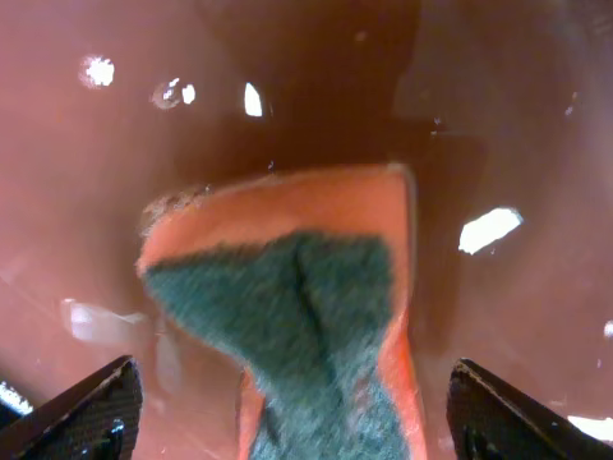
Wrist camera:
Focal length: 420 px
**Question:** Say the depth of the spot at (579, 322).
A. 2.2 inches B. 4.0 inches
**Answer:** B

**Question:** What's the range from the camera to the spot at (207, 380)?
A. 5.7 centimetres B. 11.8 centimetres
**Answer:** B

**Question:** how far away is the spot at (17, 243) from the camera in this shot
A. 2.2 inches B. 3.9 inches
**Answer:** B

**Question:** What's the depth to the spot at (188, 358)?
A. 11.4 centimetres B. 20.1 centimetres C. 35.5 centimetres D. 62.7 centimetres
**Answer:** A

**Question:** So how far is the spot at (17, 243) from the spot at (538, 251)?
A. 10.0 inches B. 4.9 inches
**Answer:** B

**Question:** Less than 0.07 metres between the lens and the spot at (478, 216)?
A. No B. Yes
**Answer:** A

